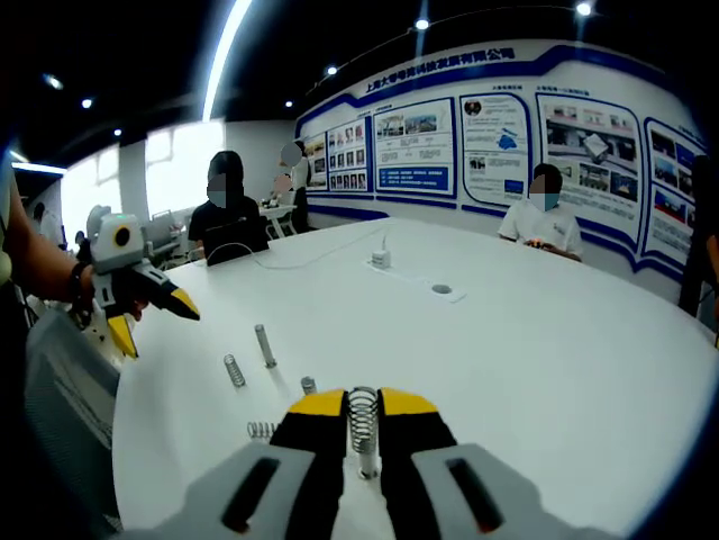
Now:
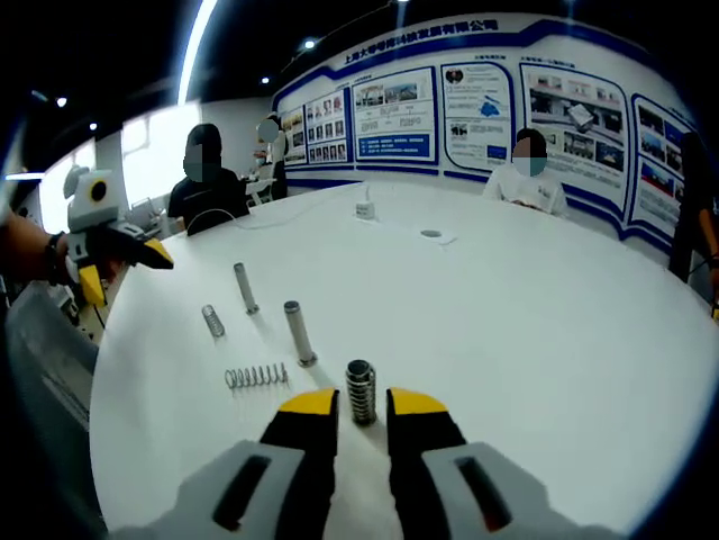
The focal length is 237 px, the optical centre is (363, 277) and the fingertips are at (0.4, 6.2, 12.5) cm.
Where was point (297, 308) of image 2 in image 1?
[312, 385]
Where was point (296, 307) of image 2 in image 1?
[311, 384]
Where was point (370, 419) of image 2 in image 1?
[372, 472]
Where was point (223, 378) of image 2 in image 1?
[245, 428]
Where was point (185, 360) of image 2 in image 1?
[208, 404]
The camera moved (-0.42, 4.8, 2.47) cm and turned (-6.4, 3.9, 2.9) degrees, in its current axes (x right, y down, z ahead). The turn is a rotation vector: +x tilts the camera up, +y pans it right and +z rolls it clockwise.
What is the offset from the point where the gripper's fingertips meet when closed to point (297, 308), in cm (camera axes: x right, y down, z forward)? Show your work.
In image 1: (312, 385)
Lens distortion: too large to triangulate
Depth ~ 15.7 cm
Right of the camera = (x - centre x) * depth / focal length = (297 - 363) * 15.7 / 237 = -4.4 cm
Down from the camera = (y - centre y) * depth / focal length = (308 - 277) * 15.7 / 237 = 2.1 cm
From the fingertips = (right, down, depth) - fingertips = (-4.4, 2.1, 15.7) - (0.4, 6.2, 12.5) = (-4.8, -4.1, 3.2) cm
Between the fingers? no
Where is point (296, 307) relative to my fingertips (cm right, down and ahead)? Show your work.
In image 1: (311, 384)
Lens distortion: too large to triangulate
Depth ~ 15.6 cm
Right of the camera ~ -4.6 cm
Down from the camera ~ 2.0 cm
From the fingertips = (right, down, depth) - fingertips = (-4.6, 2.0, 15.6) - (0.4, 6.2, 12.5) = (-5.0, -4.2, 3.1) cm
Between the fingers? no
